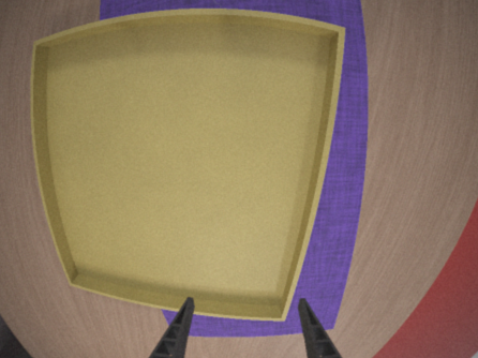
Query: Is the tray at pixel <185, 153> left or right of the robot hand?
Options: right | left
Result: left
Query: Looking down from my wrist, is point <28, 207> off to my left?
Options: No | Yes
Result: Yes
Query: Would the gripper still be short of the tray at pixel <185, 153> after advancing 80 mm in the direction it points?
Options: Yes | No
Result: Yes
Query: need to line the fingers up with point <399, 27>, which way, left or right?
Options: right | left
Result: right
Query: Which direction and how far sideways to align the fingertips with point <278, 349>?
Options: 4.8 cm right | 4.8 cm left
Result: 4.8 cm right
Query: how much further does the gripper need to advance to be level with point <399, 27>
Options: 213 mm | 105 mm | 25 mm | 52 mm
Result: 105 mm
